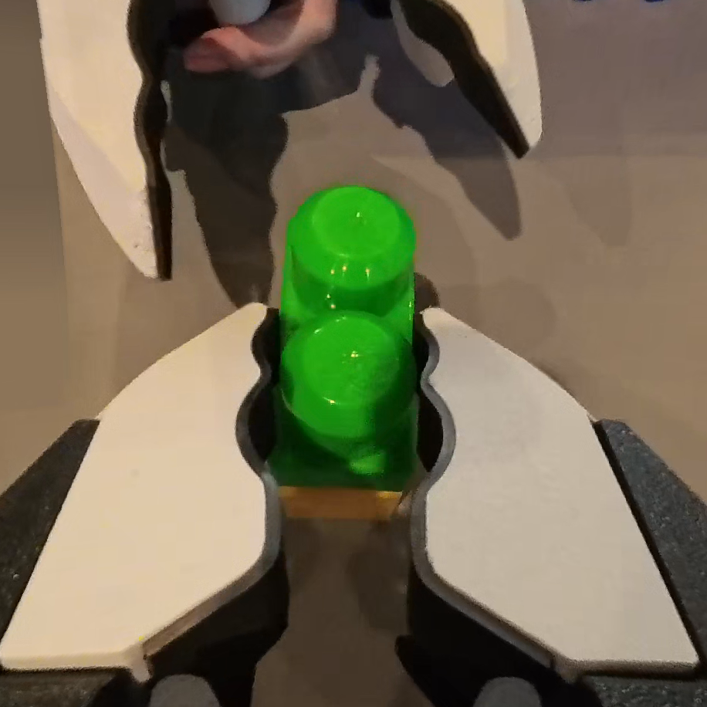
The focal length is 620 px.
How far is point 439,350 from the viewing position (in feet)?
0.362

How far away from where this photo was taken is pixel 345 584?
18.0cm

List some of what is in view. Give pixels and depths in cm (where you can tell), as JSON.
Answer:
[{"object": "yellow block", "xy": [337, 502]}, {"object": "green block", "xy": [347, 343], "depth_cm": 11.6}]

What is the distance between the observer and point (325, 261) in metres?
0.126

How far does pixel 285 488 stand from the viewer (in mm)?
135

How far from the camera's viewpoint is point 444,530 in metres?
0.075

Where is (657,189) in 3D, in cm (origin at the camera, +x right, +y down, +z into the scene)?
(11.6, -6.2, 24.0)

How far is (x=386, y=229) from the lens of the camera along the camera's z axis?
0.424ft

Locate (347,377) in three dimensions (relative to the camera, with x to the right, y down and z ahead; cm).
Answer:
(-0.1, 0.5, 11.4)

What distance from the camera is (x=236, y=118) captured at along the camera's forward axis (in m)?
0.247

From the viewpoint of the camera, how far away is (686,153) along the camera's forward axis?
24.7cm

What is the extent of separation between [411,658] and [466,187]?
164 mm
